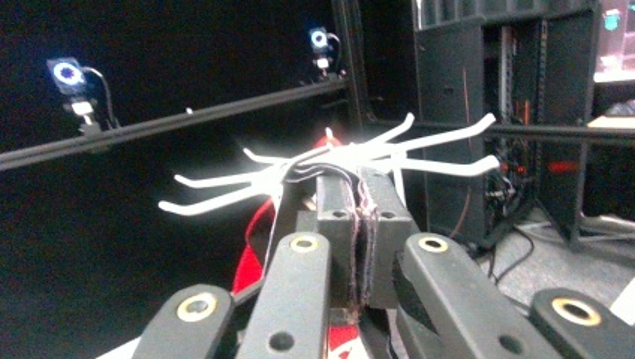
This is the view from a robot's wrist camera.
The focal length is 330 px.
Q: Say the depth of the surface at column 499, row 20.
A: 135.7 cm or so.
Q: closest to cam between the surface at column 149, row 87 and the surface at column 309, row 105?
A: Going with the surface at column 149, row 87.
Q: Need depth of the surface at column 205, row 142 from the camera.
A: About 121.8 cm.
